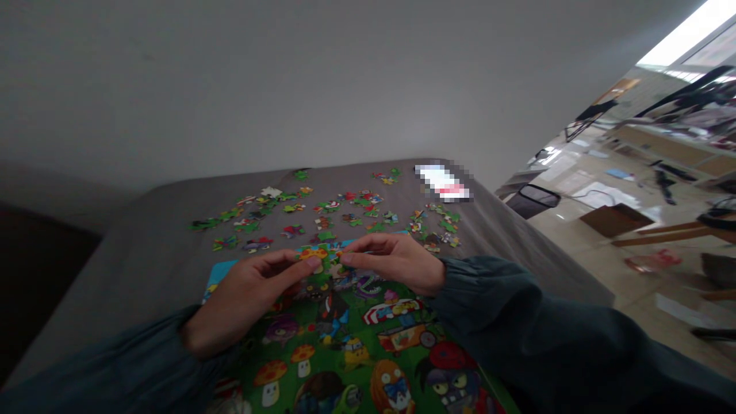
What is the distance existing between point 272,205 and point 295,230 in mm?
86

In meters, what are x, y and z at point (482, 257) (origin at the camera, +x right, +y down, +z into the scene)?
(0.137, 0.083, 0.232)

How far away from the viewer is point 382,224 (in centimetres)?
34.2

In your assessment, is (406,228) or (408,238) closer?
(408,238)

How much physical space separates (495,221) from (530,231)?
0.065 m

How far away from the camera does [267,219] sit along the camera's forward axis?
31.9cm

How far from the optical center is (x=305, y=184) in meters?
0.398

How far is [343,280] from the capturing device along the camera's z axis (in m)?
0.255

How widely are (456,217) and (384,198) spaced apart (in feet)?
0.506

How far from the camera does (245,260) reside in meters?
0.185

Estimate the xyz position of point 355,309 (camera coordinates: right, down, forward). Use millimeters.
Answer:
(-23, 169, 230)

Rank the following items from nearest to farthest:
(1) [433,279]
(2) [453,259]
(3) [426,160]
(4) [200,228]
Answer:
(1) [433,279] < (2) [453,259] < (4) [200,228] < (3) [426,160]

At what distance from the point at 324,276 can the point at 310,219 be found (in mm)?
159

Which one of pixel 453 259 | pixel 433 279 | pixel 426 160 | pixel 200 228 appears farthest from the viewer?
pixel 426 160

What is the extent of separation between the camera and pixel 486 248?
0.321m

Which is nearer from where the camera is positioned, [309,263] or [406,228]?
[309,263]

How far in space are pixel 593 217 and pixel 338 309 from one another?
2.120 metres

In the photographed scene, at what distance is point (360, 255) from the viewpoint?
0.654ft

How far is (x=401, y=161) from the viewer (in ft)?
1.609

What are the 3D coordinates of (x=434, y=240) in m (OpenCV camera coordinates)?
(0.108, 0.076, 0.324)

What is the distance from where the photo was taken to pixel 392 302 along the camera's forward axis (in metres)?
0.241

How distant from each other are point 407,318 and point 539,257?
0.266 m

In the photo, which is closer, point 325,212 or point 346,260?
point 346,260
